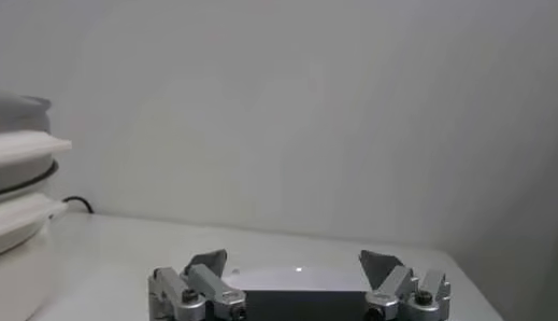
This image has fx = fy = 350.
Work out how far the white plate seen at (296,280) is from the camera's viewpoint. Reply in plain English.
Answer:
Maybe 46.1 cm.
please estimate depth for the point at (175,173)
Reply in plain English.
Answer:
Depth: 63.2 cm.
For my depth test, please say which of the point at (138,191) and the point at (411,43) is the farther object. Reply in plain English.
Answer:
I think the point at (138,191).
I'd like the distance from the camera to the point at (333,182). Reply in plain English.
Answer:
The point at (333,182) sits about 60.5 cm away.
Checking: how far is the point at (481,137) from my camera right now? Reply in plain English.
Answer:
Looks like 56.6 cm.
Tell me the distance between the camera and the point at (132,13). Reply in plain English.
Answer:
I'd say 58.7 cm.
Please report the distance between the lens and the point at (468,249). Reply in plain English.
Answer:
60.5 cm, roughly.
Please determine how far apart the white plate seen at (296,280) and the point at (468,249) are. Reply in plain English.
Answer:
roughly 33.9 cm
